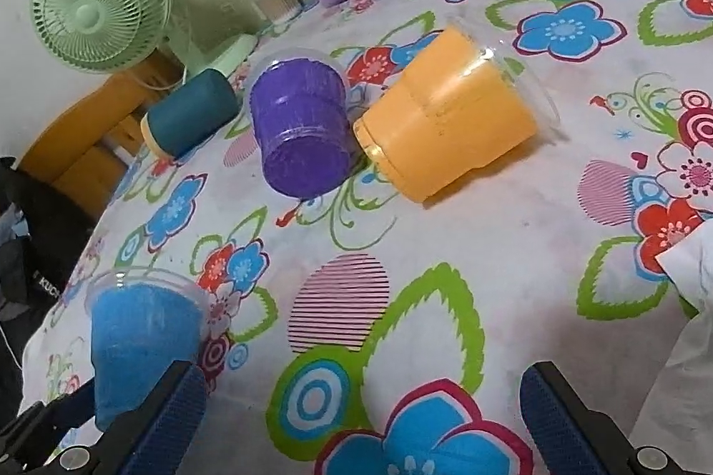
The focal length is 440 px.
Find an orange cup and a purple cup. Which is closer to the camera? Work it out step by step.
Orange cup: pixel (455, 111), depth ≈ 18.0 cm
Purple cup: pixel (303, 133), depth ≈ 24.2 cm
Compare the depths: 18.0 < 24.2
Closer to the camera: orange cup
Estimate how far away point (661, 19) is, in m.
0.212
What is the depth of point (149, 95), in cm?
74.4
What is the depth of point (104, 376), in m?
0.187
